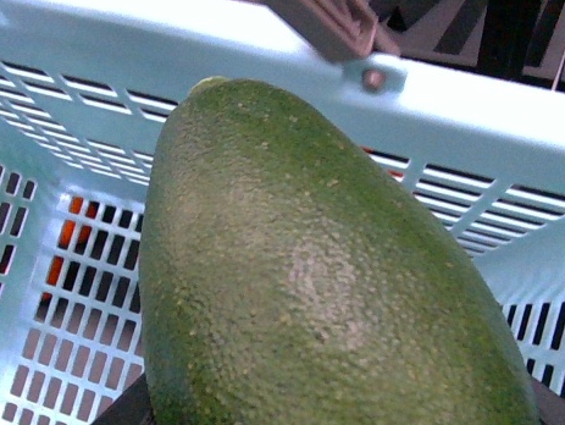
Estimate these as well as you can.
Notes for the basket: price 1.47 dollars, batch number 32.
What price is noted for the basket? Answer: 1.47 dollars
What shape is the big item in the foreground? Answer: It is a rounded oval that narrows toward the top end.
how far is the spot at x=243, y=185 from the spot at x=201, y=43 in real life Answer: Around 9.4 cm, point to point.
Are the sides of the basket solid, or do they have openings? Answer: They have openings.
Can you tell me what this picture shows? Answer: A close-up of a speckled green fruit that looks like an avocado, in front of a light blue plastic basket with slotted sides.
